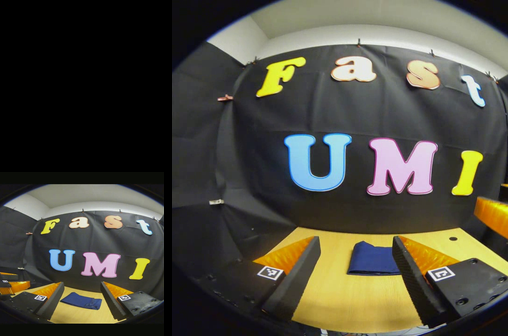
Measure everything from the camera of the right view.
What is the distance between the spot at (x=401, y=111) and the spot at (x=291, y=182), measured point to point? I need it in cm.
64.5 cm.

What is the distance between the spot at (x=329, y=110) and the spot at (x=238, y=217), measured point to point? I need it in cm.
82.7 cm.

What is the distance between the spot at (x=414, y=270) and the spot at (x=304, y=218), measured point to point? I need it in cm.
78.1 cm.

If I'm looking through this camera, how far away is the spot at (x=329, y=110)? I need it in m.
0.639 m.

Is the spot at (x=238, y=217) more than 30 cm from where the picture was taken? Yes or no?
Yes.

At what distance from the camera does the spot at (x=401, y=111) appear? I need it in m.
0.585 m.

